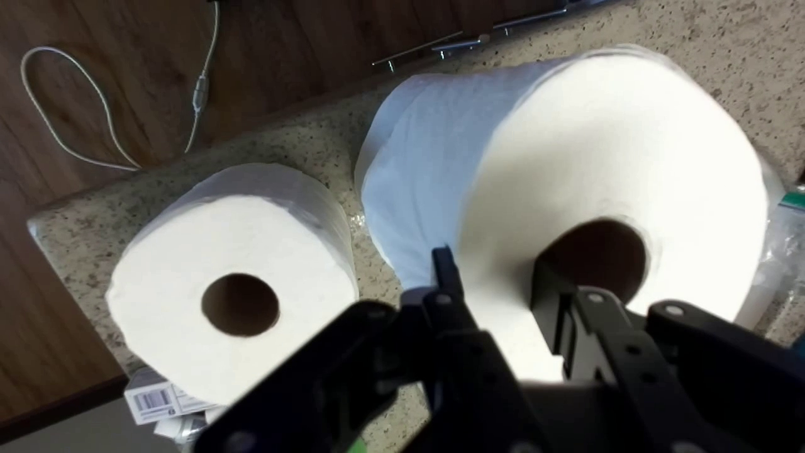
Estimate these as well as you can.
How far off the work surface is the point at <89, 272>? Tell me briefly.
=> It's 0.000m up.
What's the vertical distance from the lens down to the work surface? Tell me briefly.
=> The camera is at 0.365m.
